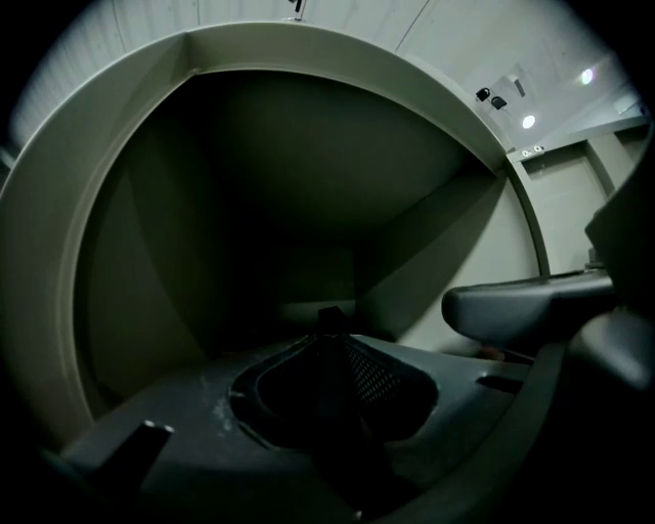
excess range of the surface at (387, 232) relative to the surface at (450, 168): 16.0 cm
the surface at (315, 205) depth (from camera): 23.6 cm
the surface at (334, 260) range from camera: 43.8 cm
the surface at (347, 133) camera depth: 12.0 cm
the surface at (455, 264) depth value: 16.2 cm
